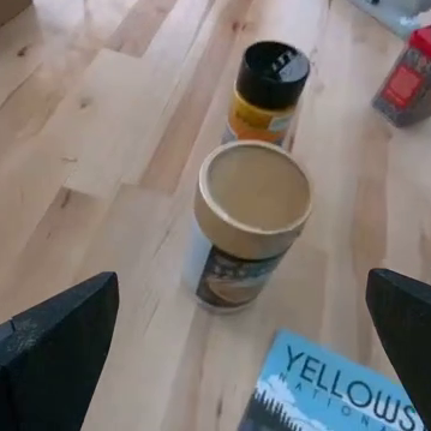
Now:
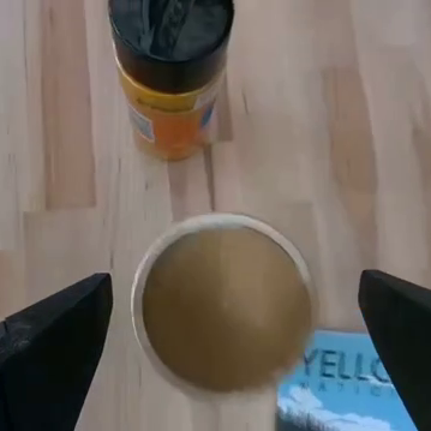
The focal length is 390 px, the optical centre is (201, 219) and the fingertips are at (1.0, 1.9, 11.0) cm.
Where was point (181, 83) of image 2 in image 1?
[268, 101]
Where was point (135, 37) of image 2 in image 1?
[254, 67]
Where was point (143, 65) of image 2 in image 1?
[252, 82]
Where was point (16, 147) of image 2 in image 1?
[135, 147]
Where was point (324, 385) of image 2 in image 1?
[301, 386]
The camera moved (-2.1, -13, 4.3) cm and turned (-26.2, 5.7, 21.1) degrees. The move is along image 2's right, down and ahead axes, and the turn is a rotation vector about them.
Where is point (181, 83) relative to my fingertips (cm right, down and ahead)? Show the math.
Match in image 1: (268, 101)
Lens distortion: small
Corrected for the turn = (268, 101) rotated by (26.2, -5.7, -21.1) degrees = (142, -155)
Parallax in y = -155 − 83 = -238 px
Pixels from centre = -155 − 219 = -374 px
Depth = (focal length × move down − pixels from centre × move ahead) ÷ parallax = (390 × (-13) − (-374) × 4.3) ÷ (-238) = (-5070 − (-1608.2)) ÷ (-238) = -3461.8 ÷ (-238) = 14.5 cm
Right of the camera = (x − centre x) × depth ÷ focal length = (181 − 201) × 14.5 ÷ 390 = -0.7 cm
Down from the camera = (y − centre y) × depth ÷ focal length = (83 − 219) × 14.5 ÷ 390 = -5.1 cm
Offset = (right, down, depth) − fingertips = (-0.7, -5.1, 14.5) − (1.0, 1.9, 11.0) = (-1.7, -7.0, 3.5) cm
If I closed now, would that point be between the fingertips? no
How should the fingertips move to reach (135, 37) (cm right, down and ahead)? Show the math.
Match in image 1: (254, 67)
Lens distortion: small
Corrected for the turn = (254, 67) rotated by (26.2, -5.7, -21.1) degrees = (106, -207)
Parallax in y = -207 − 37 = -244 px
Pixels from centre = -207 − 219 = -426 px
Depth = (focal length × move down − pixels from centre × move ahead) ÷ parallax = (390 × (-13) − (-426) × 4.3) ÷ (-244) = (-5070 − (-1831.8)) ÷ (-244) = -3238.2 ÷ (-244) = 13.3 cm
Right of the camera = (x − centre x) × depth ÷ focal length = (135 − 201) × 13.3 ÷ 390 = -2.3 cm
Down from the camera = (y − centre y) × depth ÷ focal length = (37 − 219) × 13.3 ÷ 390 = -6.2 cm
Offset = (right, down, depth) − fingertips = (-2.3, -6.2, 13.3) − (1.0, 1.9, 11.0) = (-3.3, -8.1, 2.3) cm
If I closed now, would that point be between the fingertips? no
